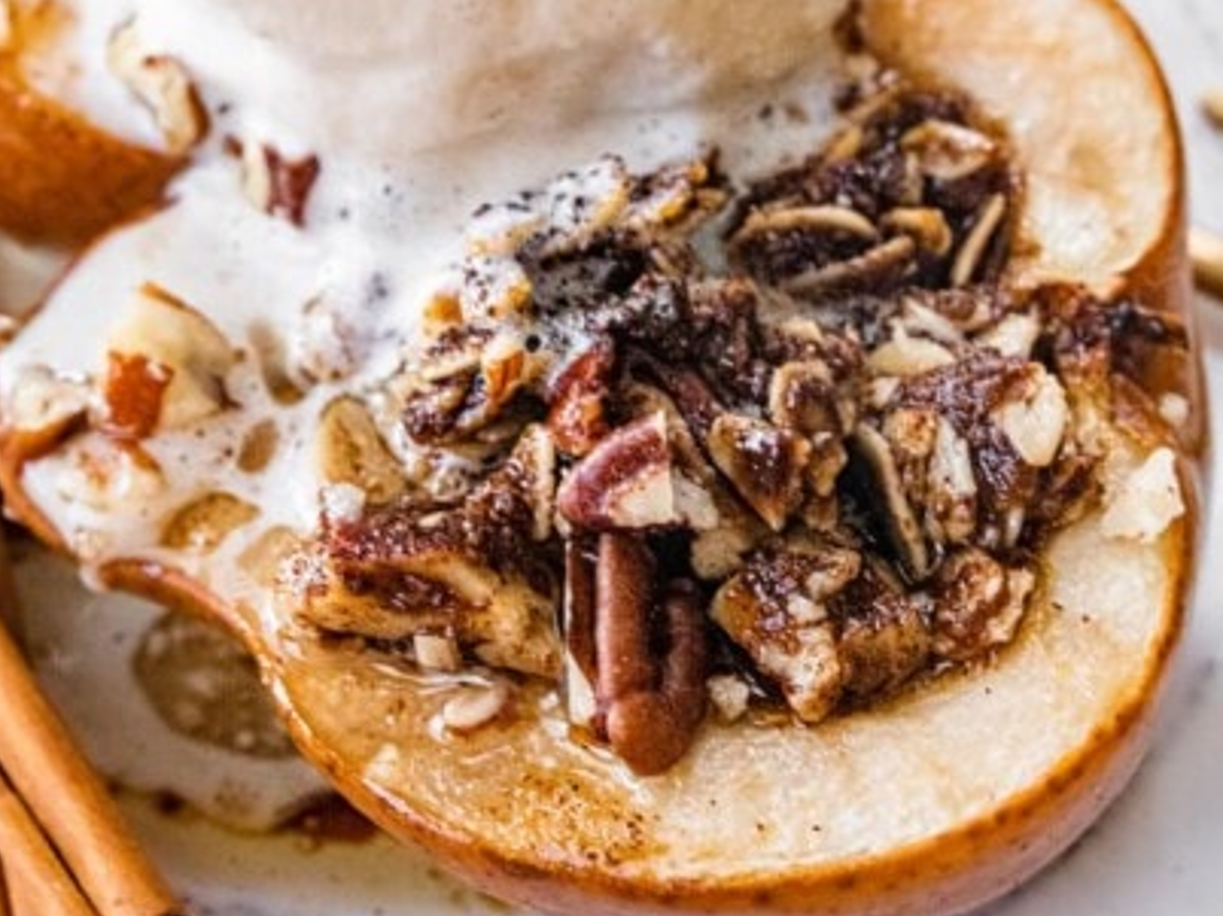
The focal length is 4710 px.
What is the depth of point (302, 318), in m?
0.36
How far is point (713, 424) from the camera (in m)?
0.34
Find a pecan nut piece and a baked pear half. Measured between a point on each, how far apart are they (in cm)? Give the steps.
Pecan nut piece: pixel (646, 655), depth ≈ 33.5 cm
Baked pear half: pixel (707, 488), depth ≈ 33.8 cm
Offset across the image ≈ 1.2 cm
Depth offset = 33.8 - 33.5 = 0.3 cm
Straight-line distance = √(offset across the image² + depth offset²) = √(1.2² + 0.3²) = 1.2 cm
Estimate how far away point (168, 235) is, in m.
0.37
